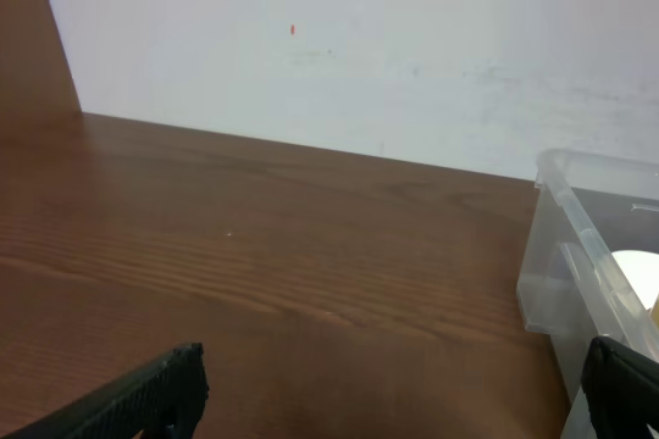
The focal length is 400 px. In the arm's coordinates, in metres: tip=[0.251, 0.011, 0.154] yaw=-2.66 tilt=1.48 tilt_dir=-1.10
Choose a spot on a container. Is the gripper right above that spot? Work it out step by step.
Container: pixel (619, 205)
Spot straight below the gripper: below the image
Error right in the image ≈ 0.227 m
Error up in the image ≈ 0.253 m
Image right, in the arm's axes = (cos(yaw), sin(yaw)) = (cos(-2.66), sin(-2.66)) = (-0.886, -0.463)
Image up, in the arm's axes = (-sin(yaw), cos(yaw)) = (0.463, -0.886)
Move = error right × image right + error up × image up = 0.227 × (-0.886, -0.463) + 0.253 × (0.463, -0.886) = (-0.084, -0.329) m
New position = tip + move = (0.251, 0.011) + (-0.084, -0.329) = (0.167, -0.318) m
Distance to move = √((-0.084)² + (-0.329)²) = 0.340 m
Lined up (within 0.02 m)? 0.340 ≥ 0.02, so no
